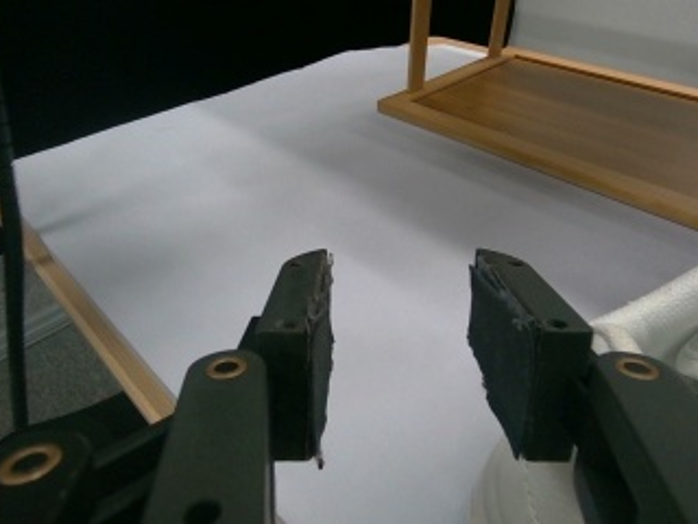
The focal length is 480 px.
distance from the point at (x=456, y=444) to the point at (x=467, y=433)? Answer in cm.
=> 0.7 centimetres
The point at (x=201, y=212) is less than 70 centimetres from camera, true?
A. Yes
B. No
=> A. Yes
What's the additional depth of the point at (x=112, y=180) compared with the point at (x=467, y=433)?
A. 36.2 centimetres
B. 17.0 centimetres
C. 8.0 centimetres
=> B. 17.0 centimetres
Does the gap between the lens and the point at (x=456, y=444) exceed 30 centimetres?
A. No
B. Yes
=> A. No
what is distance of the point at (x=518, y=221) to the camera
A. 30.4 centimetres
B. 47.2 centimetres
=> A. 30.4 centimetres
Roughly how far is the point at (x=112, y=180) from the point at (x=531, y=282) in the actual scene?
A. 16.9 centimetres
B. 3.8 centimetres
C. 35.8 centimetres
D. 8.0 centimetres
=> C. 35.8 centimetres
What is the distance between the camera and the point at (x=664, y=398)?
A. 3.3 centimetres
B. 6.1 centimetres
=> B. 6.1 centimetres
What depth would a depth sensor at the camera report for the point at (x=531, y=282)?
A. 4.1 centimetres
B. 8.8 centimetres
C. 18.8 centimetres
=> B. 8.8 centimetres
